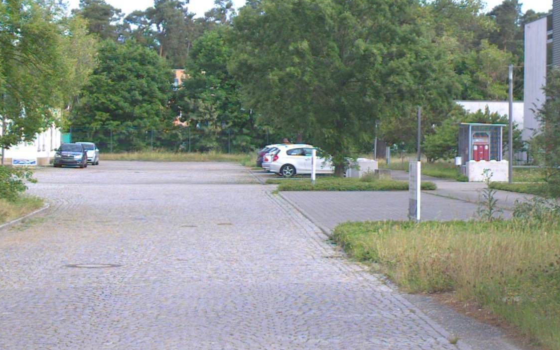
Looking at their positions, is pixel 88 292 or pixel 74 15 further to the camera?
pixel 74 15

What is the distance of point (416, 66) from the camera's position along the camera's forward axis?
211ft

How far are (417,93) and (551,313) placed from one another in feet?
171

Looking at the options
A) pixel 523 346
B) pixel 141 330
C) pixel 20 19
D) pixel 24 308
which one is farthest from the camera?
pixel 20 19

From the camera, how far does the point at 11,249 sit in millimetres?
27551

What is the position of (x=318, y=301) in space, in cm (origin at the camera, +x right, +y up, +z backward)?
(40, -129, -1761)

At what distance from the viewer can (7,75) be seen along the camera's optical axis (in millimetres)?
36136

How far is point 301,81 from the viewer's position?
64.1 metres

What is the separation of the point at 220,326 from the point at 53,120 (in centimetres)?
2321

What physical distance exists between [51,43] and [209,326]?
23.4 meters

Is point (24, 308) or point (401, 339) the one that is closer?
point (401, 339)

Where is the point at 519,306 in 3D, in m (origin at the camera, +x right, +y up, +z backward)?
(2.07, -1.14, -14.82)

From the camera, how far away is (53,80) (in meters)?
38.8

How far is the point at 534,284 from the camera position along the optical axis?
16460 mm

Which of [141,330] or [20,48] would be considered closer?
[141,330]

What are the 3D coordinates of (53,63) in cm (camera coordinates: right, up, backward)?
(-508, 247, -3816)

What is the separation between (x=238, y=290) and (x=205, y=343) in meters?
5.38

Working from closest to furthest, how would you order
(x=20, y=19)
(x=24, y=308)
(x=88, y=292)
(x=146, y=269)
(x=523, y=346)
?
(x=523, y=346)
(x=24, y=308)
(x=88, y=292)
(x=146, y=269)
(x=20, y=19)

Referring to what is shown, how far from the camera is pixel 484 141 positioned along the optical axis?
225 feet

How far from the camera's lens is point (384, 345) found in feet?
44.6

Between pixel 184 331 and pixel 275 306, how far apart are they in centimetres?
240

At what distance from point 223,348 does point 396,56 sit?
50.8 m

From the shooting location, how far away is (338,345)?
13.5 meters
